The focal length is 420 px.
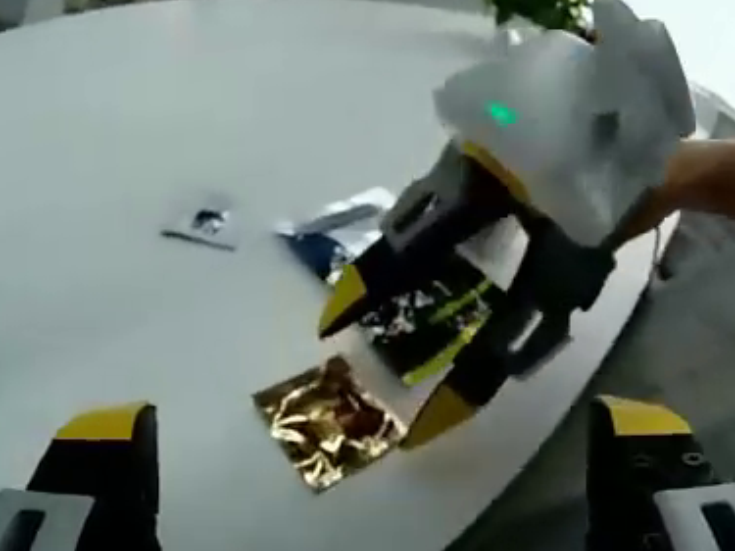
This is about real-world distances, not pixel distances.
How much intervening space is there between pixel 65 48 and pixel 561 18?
113.0 centimetres

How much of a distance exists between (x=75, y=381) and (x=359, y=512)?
169mm

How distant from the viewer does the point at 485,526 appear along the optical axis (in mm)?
194

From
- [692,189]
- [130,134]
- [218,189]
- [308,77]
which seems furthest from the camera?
[308,77]

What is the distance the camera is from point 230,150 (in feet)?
1.219

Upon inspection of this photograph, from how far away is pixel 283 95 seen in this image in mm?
483

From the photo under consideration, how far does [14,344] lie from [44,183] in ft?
0.563

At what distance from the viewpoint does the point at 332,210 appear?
1.103 feet

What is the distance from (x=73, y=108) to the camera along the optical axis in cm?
37.1

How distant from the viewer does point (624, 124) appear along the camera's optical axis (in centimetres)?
9.1

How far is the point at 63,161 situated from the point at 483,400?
1.303ft

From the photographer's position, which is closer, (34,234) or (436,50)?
(34,234)

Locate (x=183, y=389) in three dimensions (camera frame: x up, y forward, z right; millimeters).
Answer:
(-64, 207, -100)

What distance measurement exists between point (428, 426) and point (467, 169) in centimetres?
11.7

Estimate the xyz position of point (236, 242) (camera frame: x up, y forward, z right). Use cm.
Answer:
(2.3, 29.1, -9.5)

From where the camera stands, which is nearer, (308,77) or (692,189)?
(692,189)

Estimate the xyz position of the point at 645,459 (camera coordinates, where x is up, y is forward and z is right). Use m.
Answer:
(-0.044, 0.072, 0.063)

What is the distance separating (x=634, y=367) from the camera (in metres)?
0.284

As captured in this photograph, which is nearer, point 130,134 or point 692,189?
point 692,189

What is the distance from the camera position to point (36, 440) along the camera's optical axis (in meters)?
0.156

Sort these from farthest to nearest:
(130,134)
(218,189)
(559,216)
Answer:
(130,134) > (218,189) > (559,216)

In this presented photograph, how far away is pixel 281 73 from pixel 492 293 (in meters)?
0.437

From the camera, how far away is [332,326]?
0.724 ft
